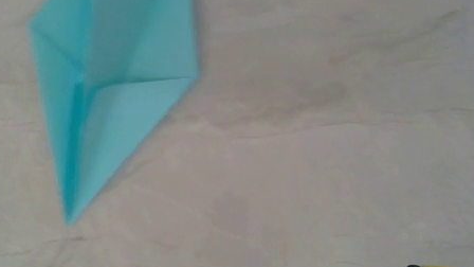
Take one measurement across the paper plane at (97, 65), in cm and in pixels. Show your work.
True size: about 11.6 cm
Endpoints: (34, 17), (164, 116)
Apparent size = sqrt((164 - 34)^2 + (116 - 17)^2) = 163 px
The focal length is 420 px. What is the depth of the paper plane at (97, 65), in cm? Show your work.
Distance from the camera = focal length * true size / apparent size = 420 * 11.6 / 163 = 29.9 cm
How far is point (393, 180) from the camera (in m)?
0.27
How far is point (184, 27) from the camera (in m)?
0.29
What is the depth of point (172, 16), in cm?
29.2
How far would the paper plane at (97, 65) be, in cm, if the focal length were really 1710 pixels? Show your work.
Distance from the camera = focal length * true size / apparent size = 1710 * 11.6 / 163 = 121.7 cm
